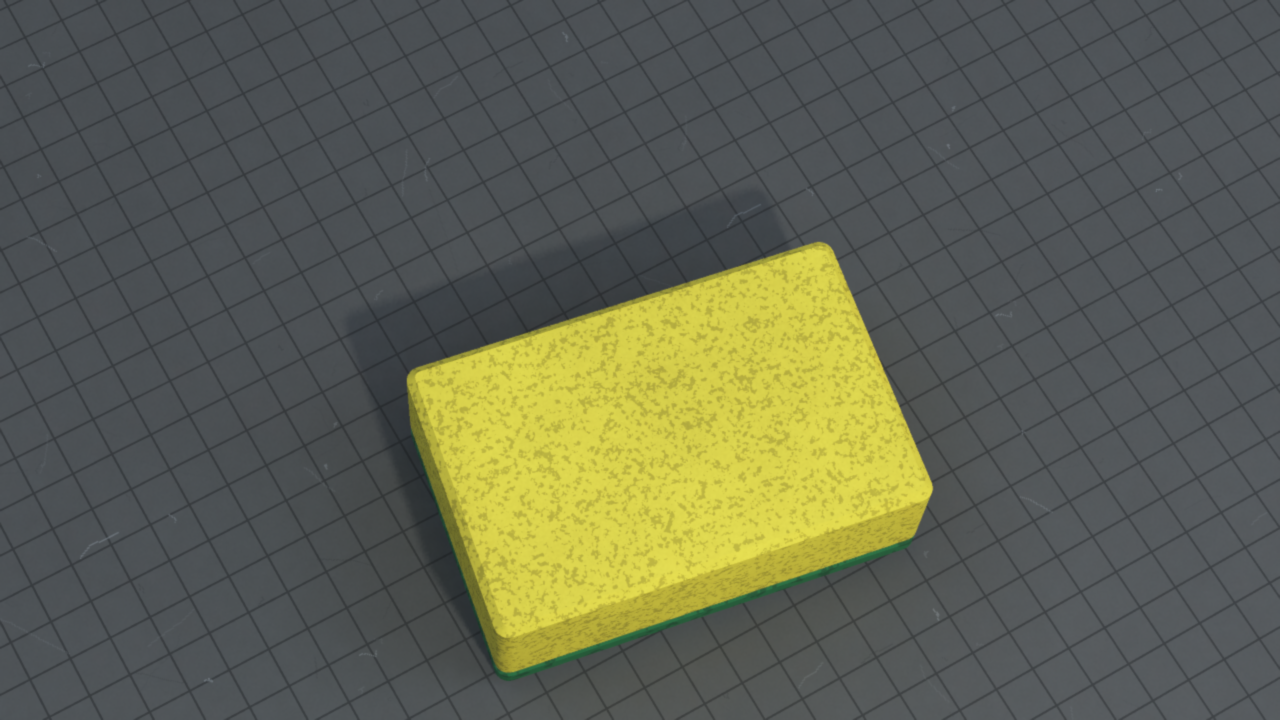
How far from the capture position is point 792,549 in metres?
0.652

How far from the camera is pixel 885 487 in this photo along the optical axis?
65.3cm

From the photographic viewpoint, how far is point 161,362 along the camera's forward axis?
0.697m

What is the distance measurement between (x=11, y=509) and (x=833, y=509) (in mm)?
199

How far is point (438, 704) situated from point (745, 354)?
11.0cm

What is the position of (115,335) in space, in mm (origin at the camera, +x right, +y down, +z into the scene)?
(-130, -6, 699)

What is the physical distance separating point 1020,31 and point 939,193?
0.053 m

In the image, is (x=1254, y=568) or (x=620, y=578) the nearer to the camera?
(x=620, y=578)

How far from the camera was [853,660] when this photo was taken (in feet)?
2.215

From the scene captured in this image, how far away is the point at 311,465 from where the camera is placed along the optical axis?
2.258ft

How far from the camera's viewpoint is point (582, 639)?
65.8cm

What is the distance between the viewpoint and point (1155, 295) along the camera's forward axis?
0.716 m

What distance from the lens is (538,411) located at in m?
0.656

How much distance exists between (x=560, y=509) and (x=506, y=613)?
2.8cm

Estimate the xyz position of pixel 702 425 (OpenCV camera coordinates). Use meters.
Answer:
(0.015, 0.015, 0.657)

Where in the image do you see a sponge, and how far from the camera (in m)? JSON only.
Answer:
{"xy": [665, 459], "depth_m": 0.653}
